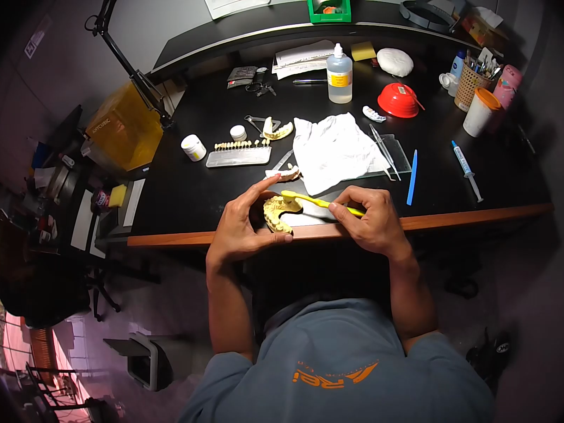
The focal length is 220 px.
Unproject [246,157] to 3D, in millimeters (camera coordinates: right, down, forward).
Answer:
(-76, -113, 443)

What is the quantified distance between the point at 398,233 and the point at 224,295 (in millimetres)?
294

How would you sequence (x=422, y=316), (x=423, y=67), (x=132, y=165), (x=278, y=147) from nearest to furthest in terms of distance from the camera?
(x=422, y=316), (x=278, y=147), (x=423, y=67), (x=132, y=165)

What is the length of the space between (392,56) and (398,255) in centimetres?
61.7

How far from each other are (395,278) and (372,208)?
137mm

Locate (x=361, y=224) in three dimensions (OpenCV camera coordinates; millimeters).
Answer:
(111, 17, 288)

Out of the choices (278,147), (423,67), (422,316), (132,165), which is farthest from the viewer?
(132,165)

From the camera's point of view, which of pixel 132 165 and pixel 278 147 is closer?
pixel 278 147

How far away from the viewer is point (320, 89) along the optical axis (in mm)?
534

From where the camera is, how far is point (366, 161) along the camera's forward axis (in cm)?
38.4

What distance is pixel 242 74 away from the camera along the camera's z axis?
58.2 centimetres

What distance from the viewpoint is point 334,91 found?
0.461 metres

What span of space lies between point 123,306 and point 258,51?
1.781m

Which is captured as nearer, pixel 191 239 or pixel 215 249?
pixel 215 249

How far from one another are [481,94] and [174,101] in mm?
1033

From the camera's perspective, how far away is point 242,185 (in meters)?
0.427

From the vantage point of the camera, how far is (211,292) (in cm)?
33.7

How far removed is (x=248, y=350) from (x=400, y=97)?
0.662 metres

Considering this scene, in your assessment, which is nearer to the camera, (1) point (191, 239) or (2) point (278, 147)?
(1) point (191, 239)

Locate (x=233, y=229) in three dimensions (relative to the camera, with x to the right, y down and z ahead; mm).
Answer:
(-73, 28, 322)

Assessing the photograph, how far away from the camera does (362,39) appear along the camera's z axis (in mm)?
552

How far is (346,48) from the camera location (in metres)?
0.566

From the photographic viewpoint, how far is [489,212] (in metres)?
0.291
